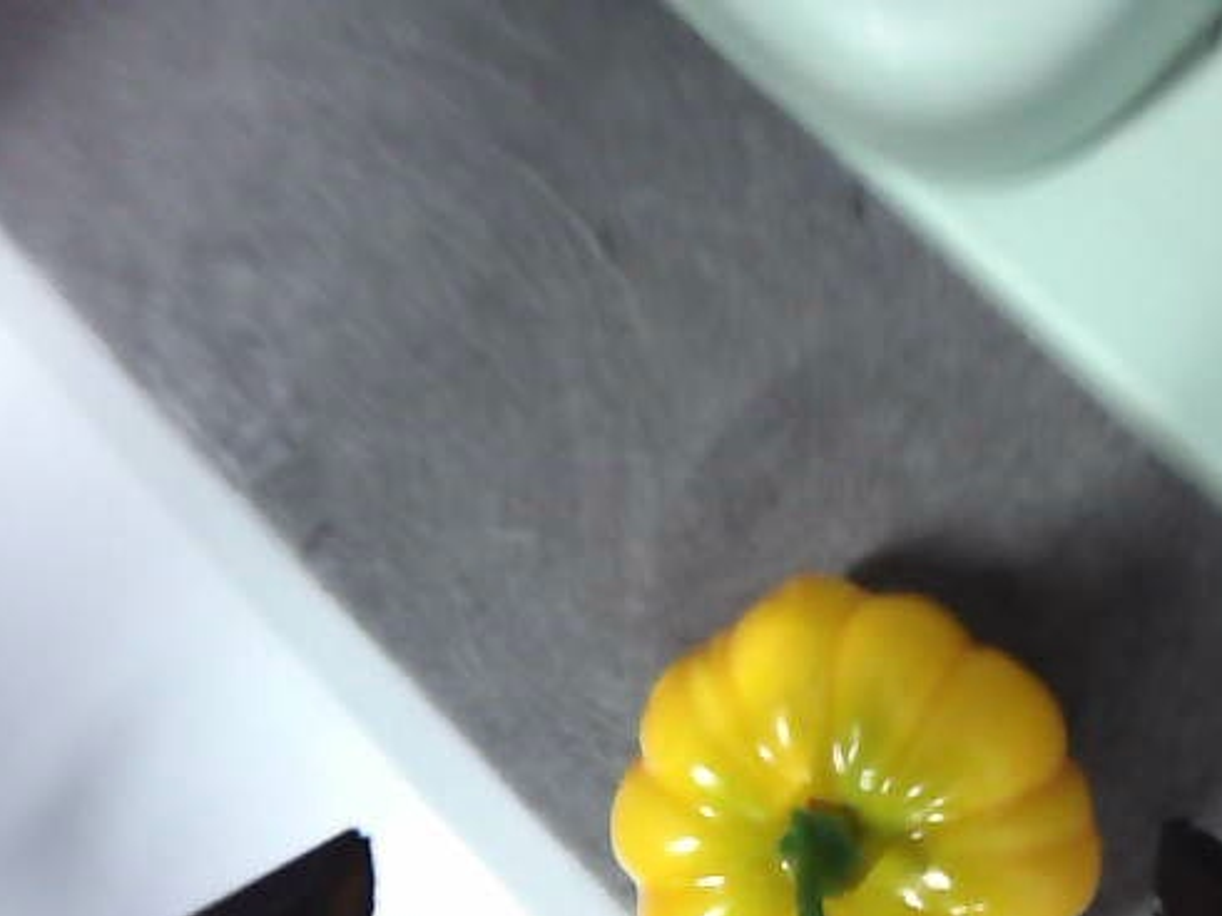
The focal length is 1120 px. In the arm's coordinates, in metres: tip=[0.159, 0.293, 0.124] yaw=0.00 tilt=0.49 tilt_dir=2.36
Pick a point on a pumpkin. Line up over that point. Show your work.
Pumpkin: at (857, 825)
Spot straight below the gripper: (893, 774)
Gap right in the picture: about -0.005 m
Gap up in the picture: about -0.008 m
Picture right, in the arm's axes = (cos(yaw), sin(yaw)) = (cos(0.00), sin(0.00)) = (1.000, 0.000)
Picture up, in the arm's axes = (-sin(yaw), cos(yaw)) = (0.000, 1.000)
Move = gap right * picture right + gap up * picture up = -0.005 * (1.000, 0.000) + (-0.008) * (0.000, 1.000) = (-0.005, -0.008) m
Target = tip + move = (0.159, 0.293) + (-0.005, -0.008) = (0.154, 0.285) m
Distance to move = sqrt((-0.005)^2 + (-0.008)^2) = 0.009 m
Already lined up (within 0.02 m)? 0.009 < 0.02, so yes
